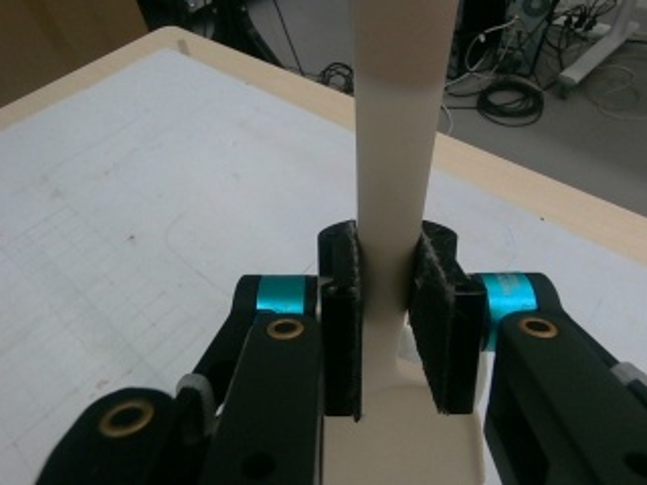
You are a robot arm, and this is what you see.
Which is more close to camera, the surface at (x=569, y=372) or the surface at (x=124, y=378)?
The surface at (x=569, y=372).
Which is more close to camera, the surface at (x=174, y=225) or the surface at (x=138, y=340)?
The surface at (x=138, y=340).
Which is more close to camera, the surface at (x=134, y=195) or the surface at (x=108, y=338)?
The surface at (x=108, y=338).
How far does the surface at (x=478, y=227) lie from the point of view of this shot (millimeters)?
389 millimetres.
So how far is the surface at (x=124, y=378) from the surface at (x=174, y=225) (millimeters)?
154 millimetres.
